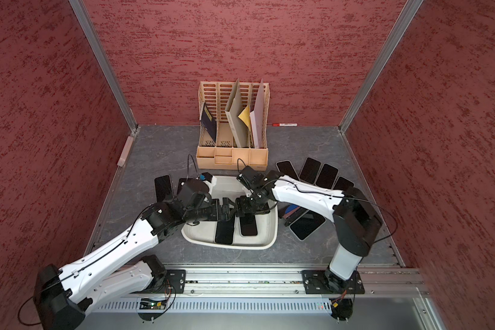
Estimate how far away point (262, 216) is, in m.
0.906
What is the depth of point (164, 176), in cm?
100.1
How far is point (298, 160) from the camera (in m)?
1.100
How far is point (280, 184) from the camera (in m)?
0.606
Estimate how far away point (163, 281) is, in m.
0.678
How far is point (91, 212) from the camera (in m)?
0.910
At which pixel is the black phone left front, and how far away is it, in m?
(163, 183), 0.997 m
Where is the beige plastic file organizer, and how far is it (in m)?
(234, 117), 0.916 m
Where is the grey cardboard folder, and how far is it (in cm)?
(242, 130), 102.9 cm
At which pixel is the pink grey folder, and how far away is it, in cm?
(257, 132), 95.9 cm
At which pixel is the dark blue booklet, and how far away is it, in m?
(208, 120), 1.138 m
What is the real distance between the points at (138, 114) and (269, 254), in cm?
96.5
